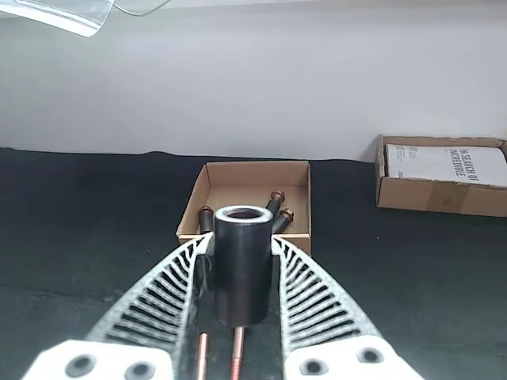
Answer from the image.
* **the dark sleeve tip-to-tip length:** 4.1 centimetres
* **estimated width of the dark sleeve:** 2.0 centimetres
